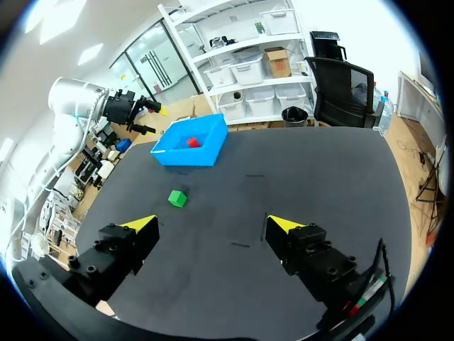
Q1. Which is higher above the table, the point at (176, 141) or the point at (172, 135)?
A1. the point at (172, 135)

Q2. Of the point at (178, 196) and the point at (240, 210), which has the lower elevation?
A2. the point at (240, 210)

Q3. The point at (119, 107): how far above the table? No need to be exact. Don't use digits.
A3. two hundred sixty millimetres

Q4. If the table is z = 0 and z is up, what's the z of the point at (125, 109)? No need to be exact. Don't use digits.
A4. two hundred forty-six millimetres

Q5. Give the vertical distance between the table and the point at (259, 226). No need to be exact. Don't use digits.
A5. zero millimetres

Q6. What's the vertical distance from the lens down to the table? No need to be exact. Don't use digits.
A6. two hundred seventy-four millimetres

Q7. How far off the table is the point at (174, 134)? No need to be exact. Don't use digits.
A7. forty-one millimetres

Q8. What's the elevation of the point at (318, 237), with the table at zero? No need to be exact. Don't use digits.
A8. one hundred eighty-five millimetres

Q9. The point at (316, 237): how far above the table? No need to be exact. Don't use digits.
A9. one hundred eighty-six millimetres

